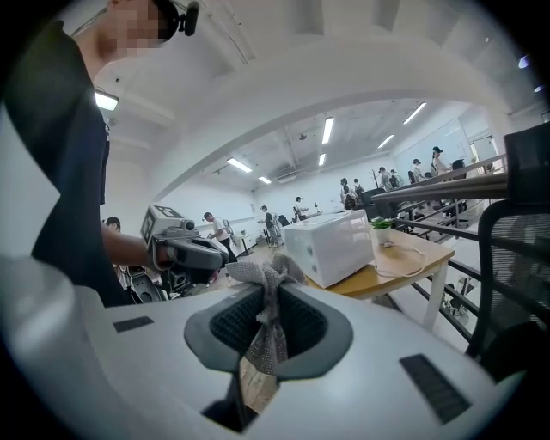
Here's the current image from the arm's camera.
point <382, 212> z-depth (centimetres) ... 111.6
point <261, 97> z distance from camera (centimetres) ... 131.6
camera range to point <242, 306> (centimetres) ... 7.5
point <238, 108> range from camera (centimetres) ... 142.2
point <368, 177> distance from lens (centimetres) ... 496.2
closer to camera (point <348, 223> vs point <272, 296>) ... point <272, 296>
